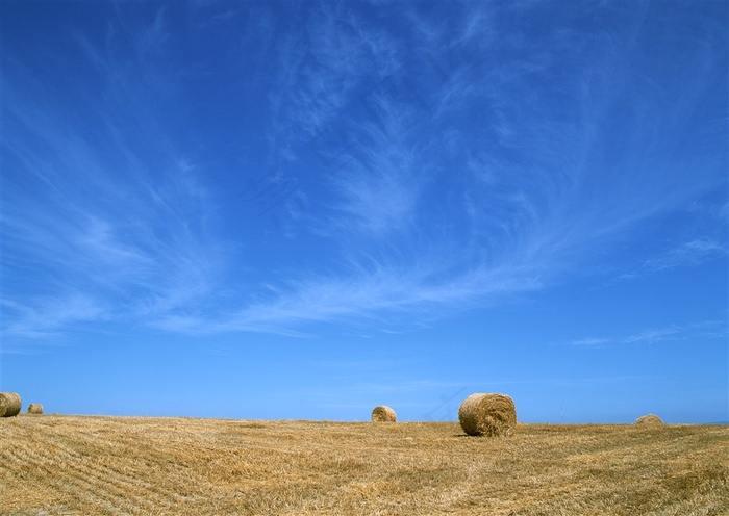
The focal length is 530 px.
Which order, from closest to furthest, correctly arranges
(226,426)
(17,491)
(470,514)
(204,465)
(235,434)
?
(470,514) → (17,491) → (204,465) → (235,434) → (226,426)

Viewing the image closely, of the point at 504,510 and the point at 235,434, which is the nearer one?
the point at 504,510

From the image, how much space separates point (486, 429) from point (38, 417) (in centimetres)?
2149

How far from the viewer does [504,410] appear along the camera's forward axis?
2048cm

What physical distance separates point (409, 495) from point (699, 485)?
4828 mm

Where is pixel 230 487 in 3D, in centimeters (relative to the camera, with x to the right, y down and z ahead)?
(-284, 488, 1124)

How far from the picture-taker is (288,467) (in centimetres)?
1281

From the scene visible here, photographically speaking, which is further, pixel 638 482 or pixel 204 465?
pixel 204 465

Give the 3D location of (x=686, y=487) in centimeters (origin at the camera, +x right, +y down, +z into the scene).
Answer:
(515, 367, 845)

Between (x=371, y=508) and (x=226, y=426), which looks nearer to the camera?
(x=371, y=508)

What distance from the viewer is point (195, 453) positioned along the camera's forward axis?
46.2 ft

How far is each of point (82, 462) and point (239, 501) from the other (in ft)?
18.0

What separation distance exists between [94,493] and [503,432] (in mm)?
14583

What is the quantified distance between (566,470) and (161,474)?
8.94 meters

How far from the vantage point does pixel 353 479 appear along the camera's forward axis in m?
11.6

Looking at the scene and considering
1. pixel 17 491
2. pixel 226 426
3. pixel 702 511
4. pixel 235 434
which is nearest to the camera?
pixel 702 511

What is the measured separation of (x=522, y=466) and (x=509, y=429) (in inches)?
333

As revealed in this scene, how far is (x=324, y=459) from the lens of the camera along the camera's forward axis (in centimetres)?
1381

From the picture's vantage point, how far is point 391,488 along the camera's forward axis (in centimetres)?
1061

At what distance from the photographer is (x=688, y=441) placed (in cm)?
1397

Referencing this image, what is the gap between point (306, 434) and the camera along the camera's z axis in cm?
2008

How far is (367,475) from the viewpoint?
1182 cm

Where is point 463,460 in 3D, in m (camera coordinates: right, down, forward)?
(2.57, 5.23, 13.66)
